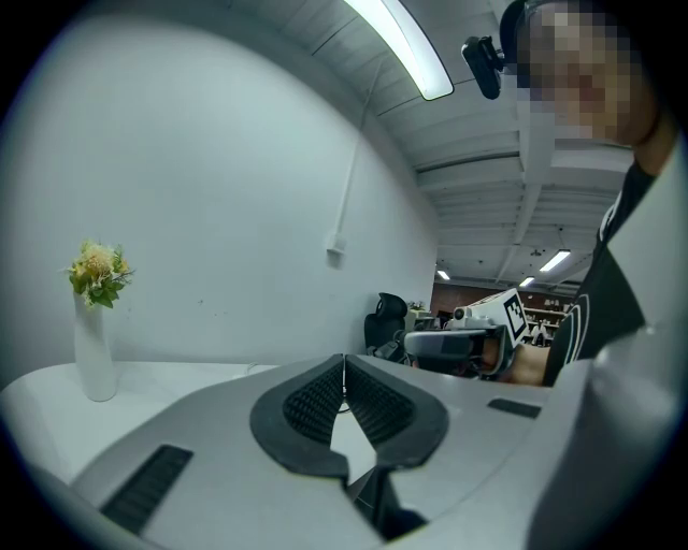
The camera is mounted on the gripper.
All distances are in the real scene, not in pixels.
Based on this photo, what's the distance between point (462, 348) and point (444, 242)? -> The actual distance between point (462, 348) and point (444, 242) is close to 375.2 cm.
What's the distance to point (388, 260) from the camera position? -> The distance from the camera to point (388, 260) is 124.1 cm.
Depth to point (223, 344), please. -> The camera sees point (223, 344) at a depth of 49.3 cm.
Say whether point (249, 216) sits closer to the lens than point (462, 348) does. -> No
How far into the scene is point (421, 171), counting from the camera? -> The z-distance from the camera to point (421, 171) is 160.7 cm.
